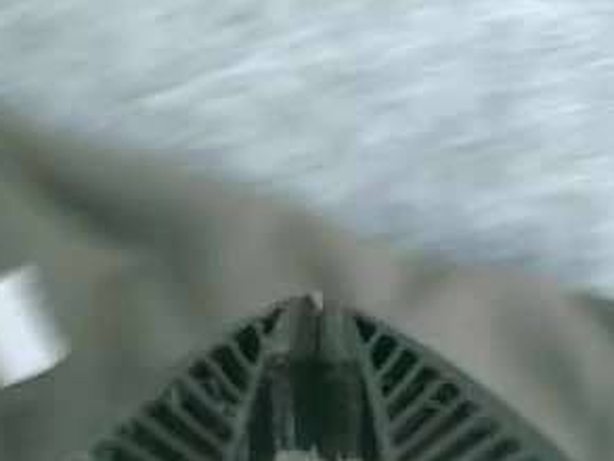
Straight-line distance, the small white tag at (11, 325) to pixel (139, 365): 2.5 cm.
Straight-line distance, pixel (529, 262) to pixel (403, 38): 5.2 cm.
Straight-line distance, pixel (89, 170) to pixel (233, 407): 9.2 cm.
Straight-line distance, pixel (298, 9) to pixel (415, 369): 10.1 cm.
